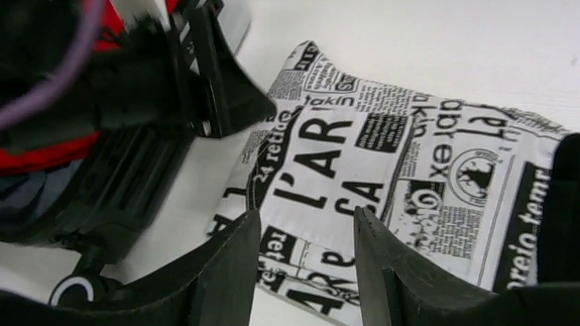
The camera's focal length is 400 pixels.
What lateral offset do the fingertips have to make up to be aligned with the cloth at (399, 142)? 7.9 centimeters to the right
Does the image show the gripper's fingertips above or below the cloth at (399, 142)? below
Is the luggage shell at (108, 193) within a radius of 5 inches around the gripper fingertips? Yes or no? no
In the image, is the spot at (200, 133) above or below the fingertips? above
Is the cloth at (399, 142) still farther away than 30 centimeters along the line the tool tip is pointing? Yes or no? no
